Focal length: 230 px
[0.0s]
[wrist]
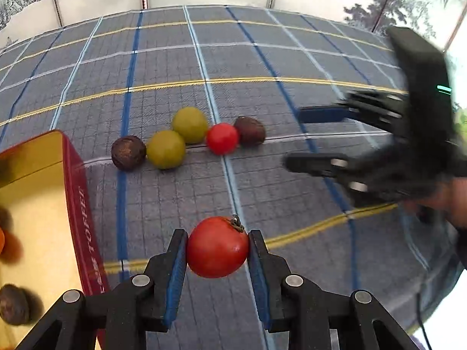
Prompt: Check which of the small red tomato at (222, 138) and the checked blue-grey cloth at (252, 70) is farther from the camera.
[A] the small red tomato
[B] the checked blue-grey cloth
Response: B

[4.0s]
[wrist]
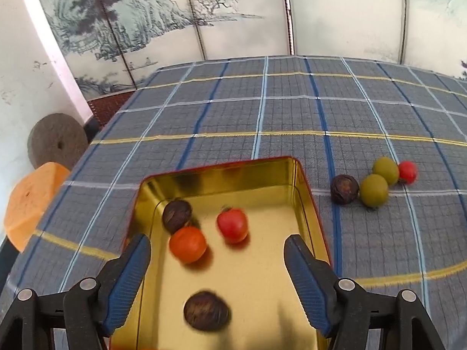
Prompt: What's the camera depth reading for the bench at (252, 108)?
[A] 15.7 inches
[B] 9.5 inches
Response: A

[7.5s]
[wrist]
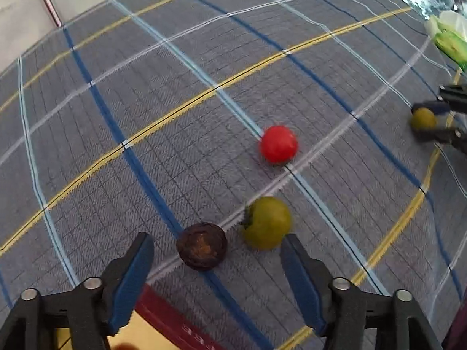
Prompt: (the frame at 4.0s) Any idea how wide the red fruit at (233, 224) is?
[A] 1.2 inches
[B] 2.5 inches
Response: A

